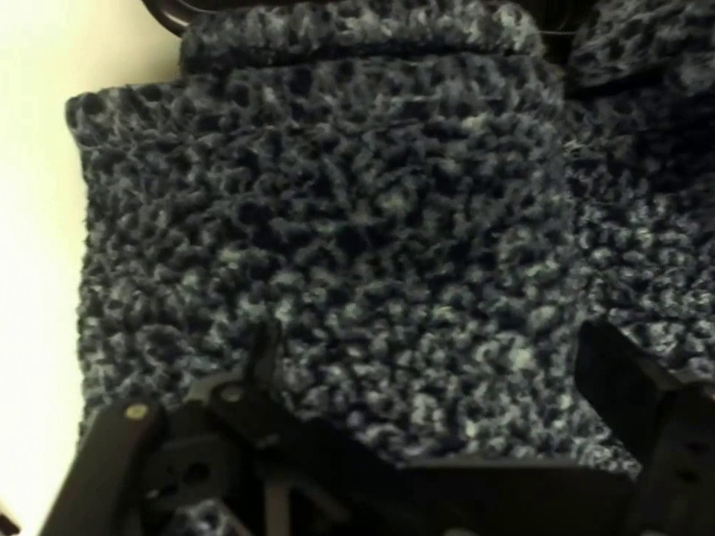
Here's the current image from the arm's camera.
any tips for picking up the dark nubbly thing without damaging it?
pinch a good thick fold and lift slowly so the loops don't snag.
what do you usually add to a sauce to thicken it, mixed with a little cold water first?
cornstarch
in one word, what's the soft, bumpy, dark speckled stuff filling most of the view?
fabric
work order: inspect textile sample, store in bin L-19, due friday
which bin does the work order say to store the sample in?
it says to store it in bin L-19.
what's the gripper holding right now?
nothing, the jaws are open
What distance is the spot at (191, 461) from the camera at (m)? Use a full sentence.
The range from the camera to the spot at (191, 461) is 0.111 m.
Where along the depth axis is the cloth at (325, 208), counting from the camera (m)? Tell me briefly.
The cloth at (325, 208) sits 0.192 m from the camera.
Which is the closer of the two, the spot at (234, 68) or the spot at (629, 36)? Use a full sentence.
Out of the spot at (234, 68) and the spot at (629, 36), closest to the camera is the spot at (234, 68).
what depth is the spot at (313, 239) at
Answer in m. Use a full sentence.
The camera's distance to the spot at (313, 239) comes out to 0.191 m.
